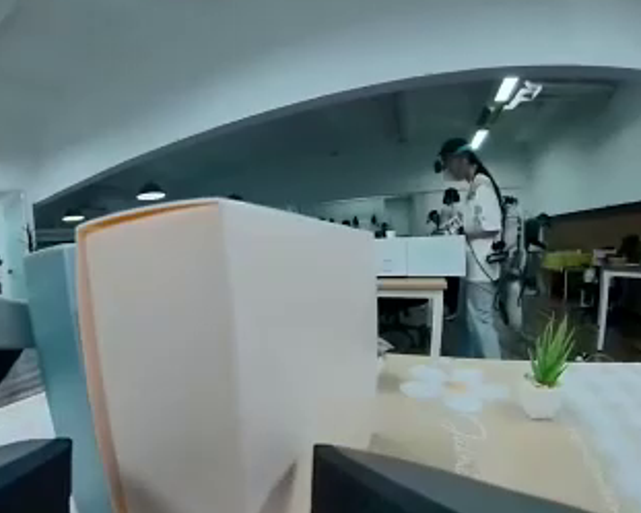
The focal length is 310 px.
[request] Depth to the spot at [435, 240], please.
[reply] Roughly 2013 millimeters
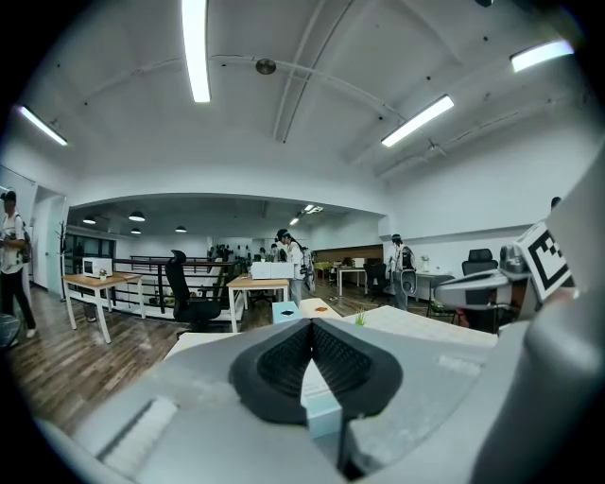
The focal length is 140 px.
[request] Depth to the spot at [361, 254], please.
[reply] Roughly 4437 millimeters
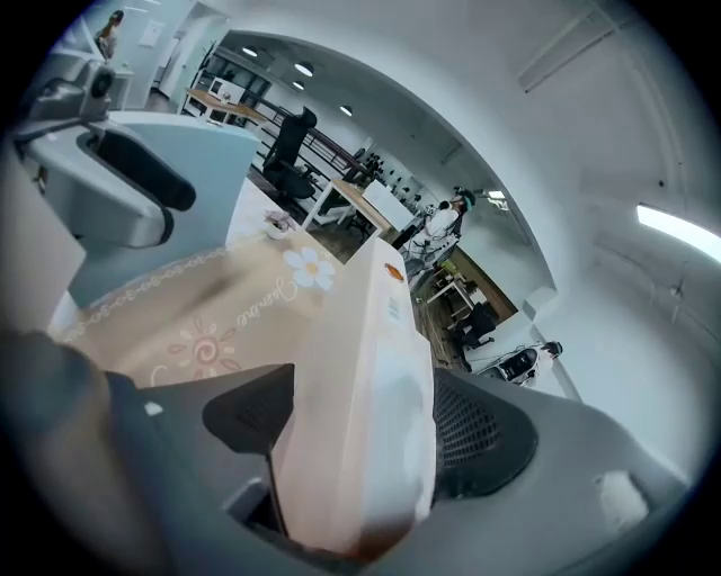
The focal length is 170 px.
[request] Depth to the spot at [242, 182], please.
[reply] Roughly 244 millimeters
